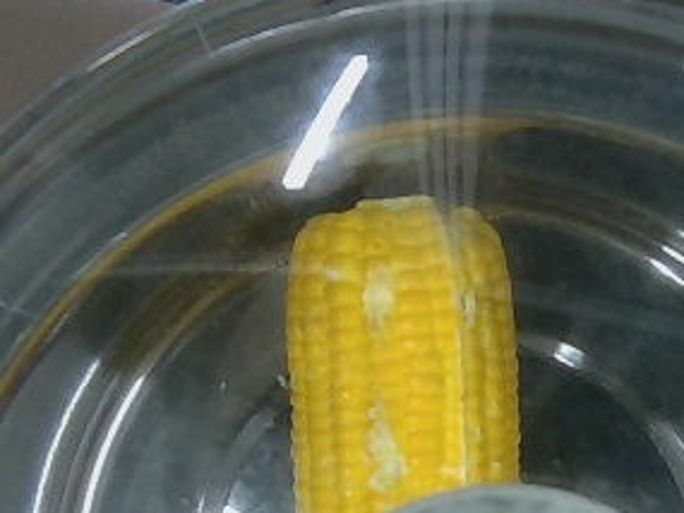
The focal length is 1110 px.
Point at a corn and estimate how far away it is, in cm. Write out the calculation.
Location: (404, 346)
Edge pixels: (290, 388), (515, 376)
Size in pixels = √((515 − 290)² + (388 − 376)²) = 225 px
True size ≈ 4.8 cm
Depth = focal length × true size ÷ size in pixels = 1110 × 4.8 ÷ 225 = 23.7 cm
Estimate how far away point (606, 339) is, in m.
0.286
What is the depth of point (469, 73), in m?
0.206
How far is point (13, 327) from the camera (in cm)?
20.7
